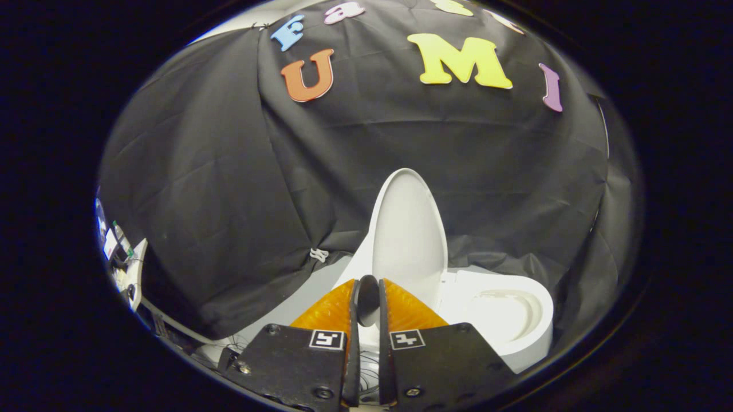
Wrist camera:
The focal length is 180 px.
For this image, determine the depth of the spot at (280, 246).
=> 108.3cm
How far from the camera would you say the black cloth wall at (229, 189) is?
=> 75.9cm
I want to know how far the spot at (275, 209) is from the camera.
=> 104.1cm
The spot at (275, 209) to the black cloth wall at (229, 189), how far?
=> 34.9cm
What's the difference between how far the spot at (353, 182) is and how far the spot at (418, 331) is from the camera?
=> 99.8cm
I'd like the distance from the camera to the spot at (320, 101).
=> 79.1cm
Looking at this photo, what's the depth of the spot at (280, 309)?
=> 85.2cm
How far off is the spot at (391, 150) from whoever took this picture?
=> 85.0cm
